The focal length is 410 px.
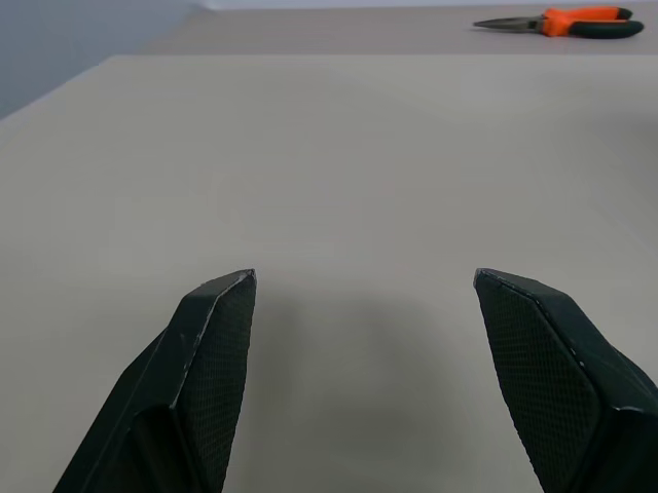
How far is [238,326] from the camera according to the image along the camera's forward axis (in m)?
0.09

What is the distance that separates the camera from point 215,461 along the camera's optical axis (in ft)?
0.22

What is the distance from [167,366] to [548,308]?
0.07 m

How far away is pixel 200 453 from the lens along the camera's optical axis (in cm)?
6.3

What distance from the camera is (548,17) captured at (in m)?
0.42

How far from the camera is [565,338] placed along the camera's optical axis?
6.6cm

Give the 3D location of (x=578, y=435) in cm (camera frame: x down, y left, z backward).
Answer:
(2.9, -3.8, -6.1)

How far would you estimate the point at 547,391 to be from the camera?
0.07 m

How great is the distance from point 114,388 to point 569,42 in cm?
50.3

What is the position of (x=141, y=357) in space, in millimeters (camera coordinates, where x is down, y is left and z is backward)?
(18, 30, -64)

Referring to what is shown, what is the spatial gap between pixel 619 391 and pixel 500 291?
0.03 m

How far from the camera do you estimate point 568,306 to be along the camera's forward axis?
73mm

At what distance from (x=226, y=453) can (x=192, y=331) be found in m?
0.03

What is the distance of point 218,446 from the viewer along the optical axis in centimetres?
7.0

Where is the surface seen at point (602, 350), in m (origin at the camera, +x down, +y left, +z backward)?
(0.017, -0.044, -0.064)

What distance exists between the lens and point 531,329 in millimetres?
74
